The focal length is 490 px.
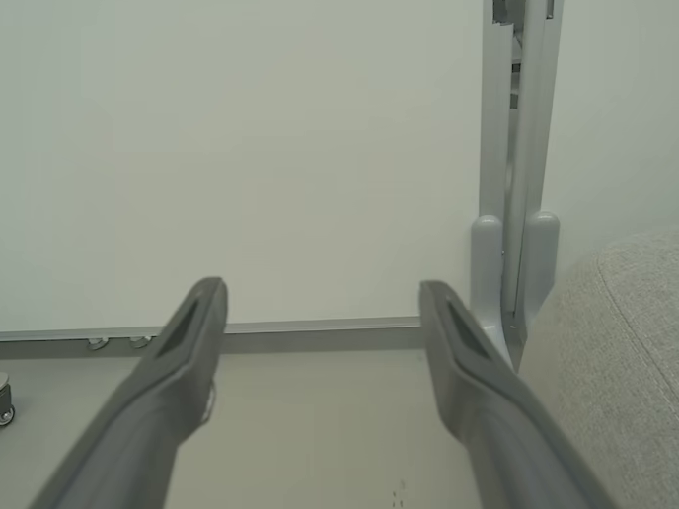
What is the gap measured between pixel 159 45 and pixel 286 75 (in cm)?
16.4

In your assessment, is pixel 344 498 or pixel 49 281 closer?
pixel 344 498

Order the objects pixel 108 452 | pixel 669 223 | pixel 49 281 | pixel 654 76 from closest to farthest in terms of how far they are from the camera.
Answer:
pixel 108 452 → pixel 654 76 → pixel 669 223 → pixel 49 281

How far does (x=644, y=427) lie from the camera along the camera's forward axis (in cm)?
25.4

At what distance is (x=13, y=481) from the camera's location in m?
0.641

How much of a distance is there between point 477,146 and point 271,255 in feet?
1.061

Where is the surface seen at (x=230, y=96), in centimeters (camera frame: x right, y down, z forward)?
(-14.0, -20.4, 62.5)

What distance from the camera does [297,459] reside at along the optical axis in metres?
0.642

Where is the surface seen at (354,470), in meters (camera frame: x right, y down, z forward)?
(0.021, 0.287, 0.620)

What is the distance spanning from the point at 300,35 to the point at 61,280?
0.554 meters

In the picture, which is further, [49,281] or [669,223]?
[49,281]

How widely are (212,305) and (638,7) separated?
63.3 cm

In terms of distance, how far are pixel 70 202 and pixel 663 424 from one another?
0.757m

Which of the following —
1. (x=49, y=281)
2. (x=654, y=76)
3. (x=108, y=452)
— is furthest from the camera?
(x=49, y=281)

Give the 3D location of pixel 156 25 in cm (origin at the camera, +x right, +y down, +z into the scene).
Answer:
(-22.4, -28.2, 59.1)

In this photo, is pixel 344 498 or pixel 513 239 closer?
pixel 344 498

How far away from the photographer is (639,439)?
0.831 feet

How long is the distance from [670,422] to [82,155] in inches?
28.55

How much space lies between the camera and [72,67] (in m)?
0.620

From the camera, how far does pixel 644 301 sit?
12.46 inches

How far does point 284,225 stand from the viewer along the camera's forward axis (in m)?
0.702

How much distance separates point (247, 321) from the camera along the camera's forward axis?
0.787 meters

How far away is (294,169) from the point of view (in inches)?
26.10
